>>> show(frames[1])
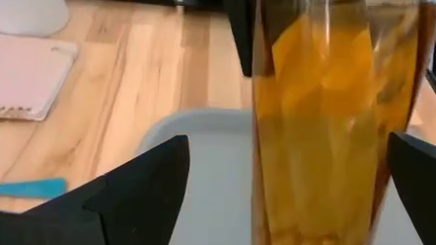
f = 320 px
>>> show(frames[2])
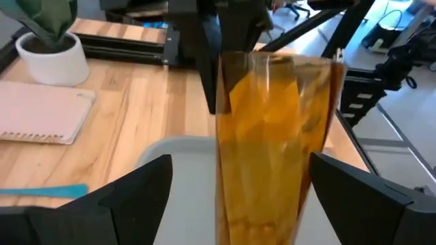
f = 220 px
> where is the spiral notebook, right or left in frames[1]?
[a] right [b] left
[b]
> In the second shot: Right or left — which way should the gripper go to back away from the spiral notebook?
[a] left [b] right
[b]
